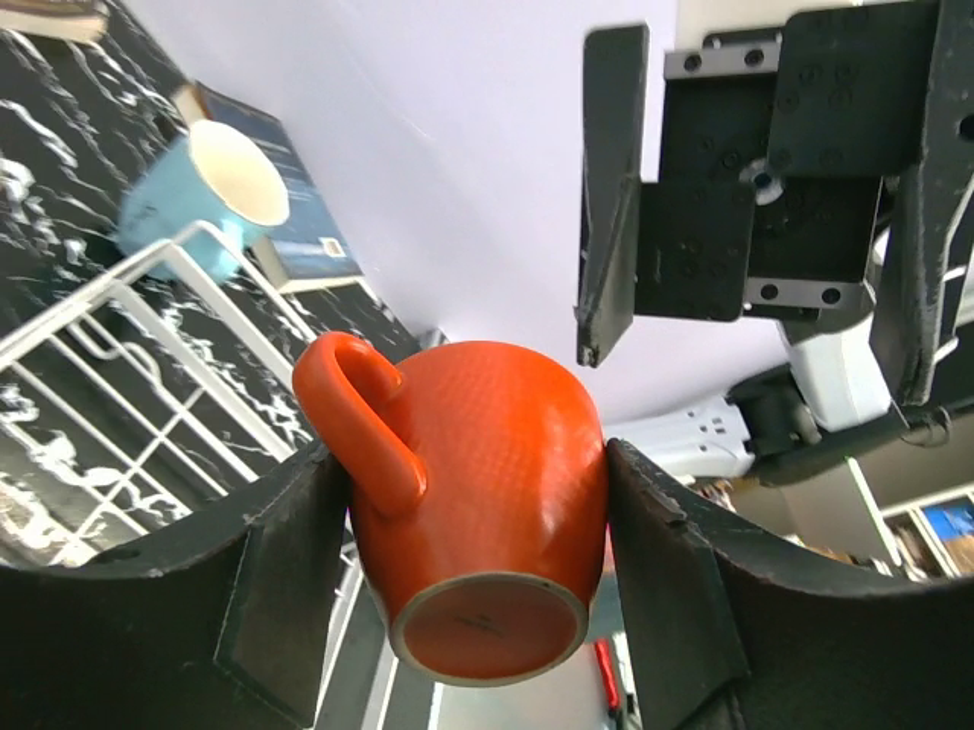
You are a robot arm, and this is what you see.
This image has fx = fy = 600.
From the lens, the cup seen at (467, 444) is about 11.4 cm away.
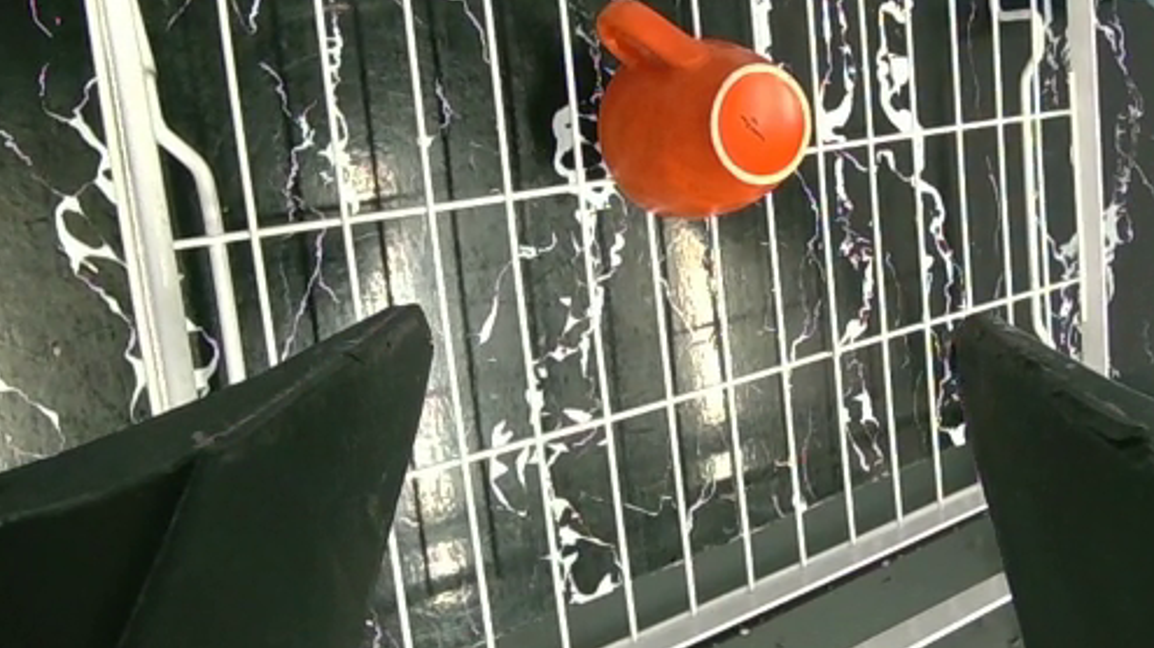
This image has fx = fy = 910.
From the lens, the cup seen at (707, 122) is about 27.8 cm away.
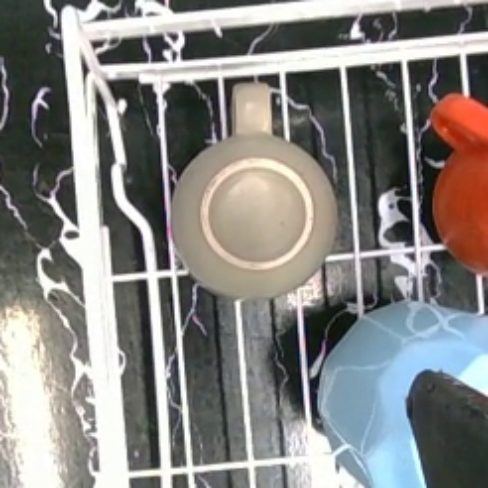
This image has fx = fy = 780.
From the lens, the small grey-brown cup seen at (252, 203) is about 27.3 cm away.
